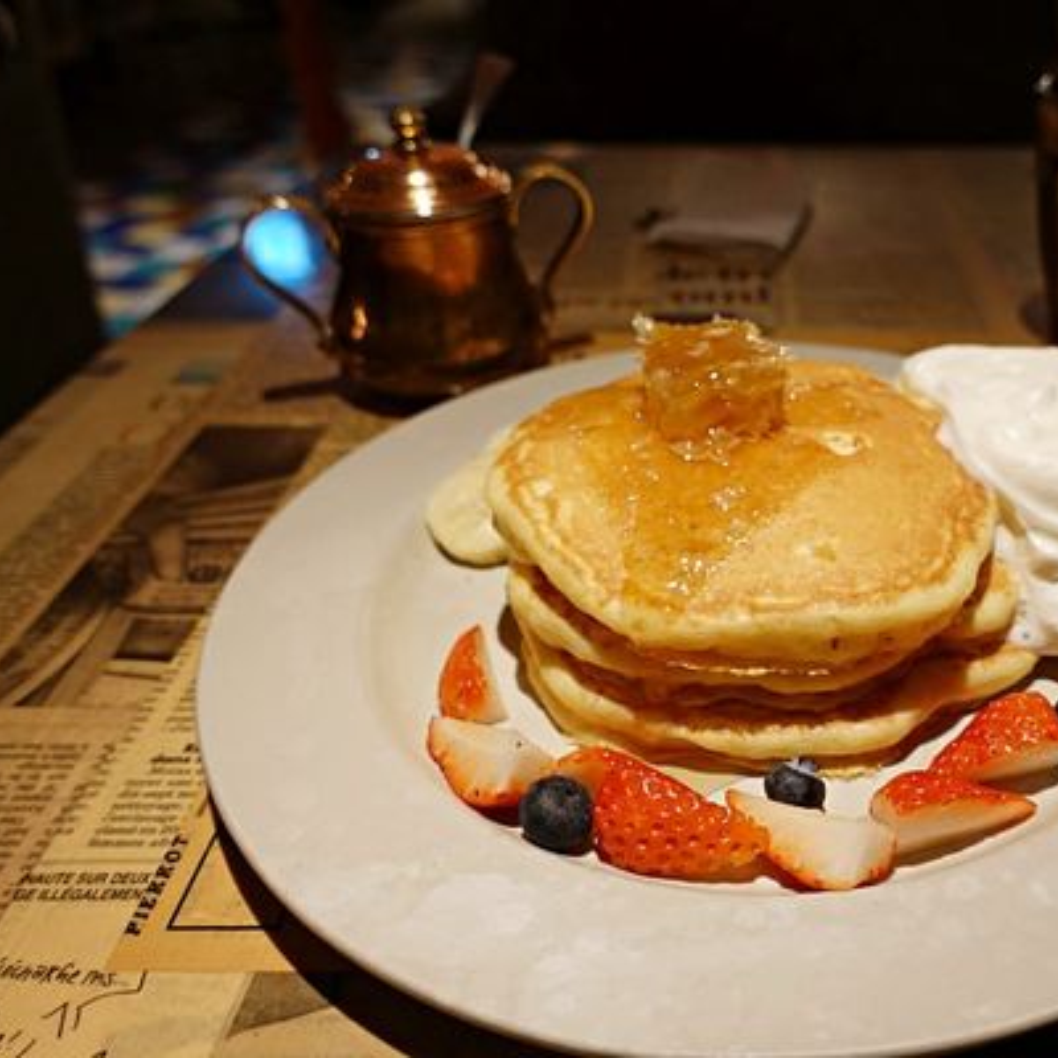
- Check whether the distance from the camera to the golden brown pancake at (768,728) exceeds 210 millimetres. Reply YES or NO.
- YES
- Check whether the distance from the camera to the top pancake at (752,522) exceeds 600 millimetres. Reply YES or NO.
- NO
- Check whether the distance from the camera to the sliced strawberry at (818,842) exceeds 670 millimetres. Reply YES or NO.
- NO
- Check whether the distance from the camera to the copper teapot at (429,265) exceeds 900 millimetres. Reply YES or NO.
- NO
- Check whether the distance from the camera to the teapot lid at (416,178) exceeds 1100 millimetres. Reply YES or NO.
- NO
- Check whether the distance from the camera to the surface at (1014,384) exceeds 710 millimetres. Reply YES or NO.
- NO
